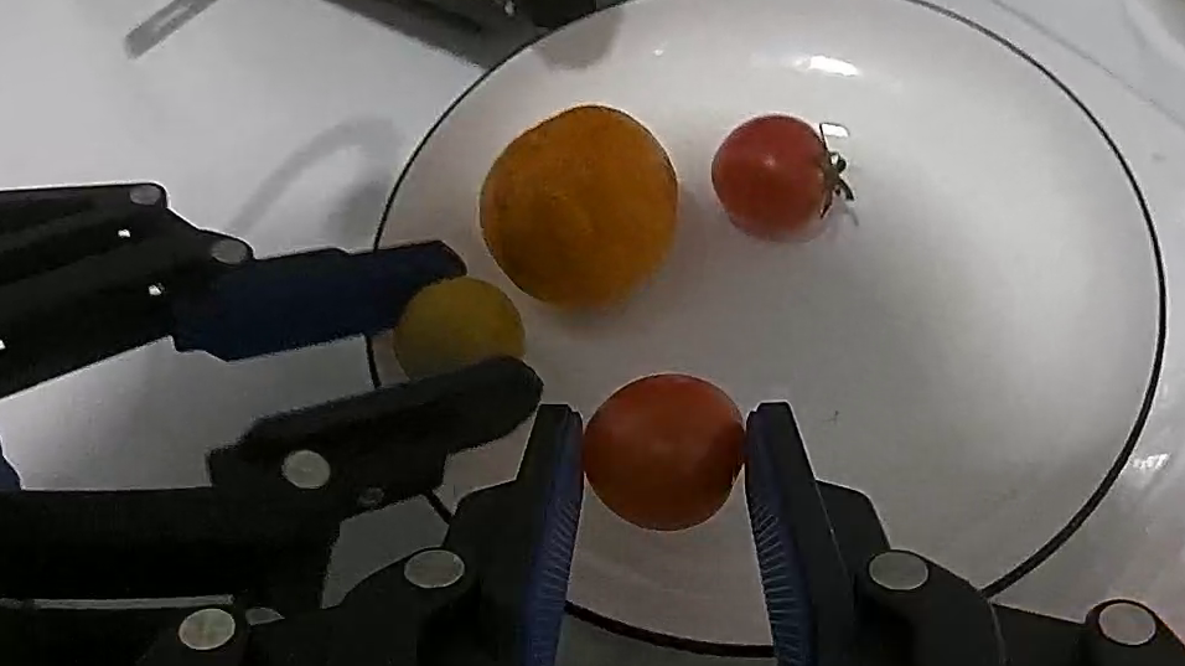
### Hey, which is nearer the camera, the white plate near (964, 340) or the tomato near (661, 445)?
the tomato

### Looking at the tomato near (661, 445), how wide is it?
about 2.5 cm

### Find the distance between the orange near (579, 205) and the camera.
about 15.1 cm

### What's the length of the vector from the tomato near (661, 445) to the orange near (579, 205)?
about 5.5 cm

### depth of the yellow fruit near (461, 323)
about 13.7 cm

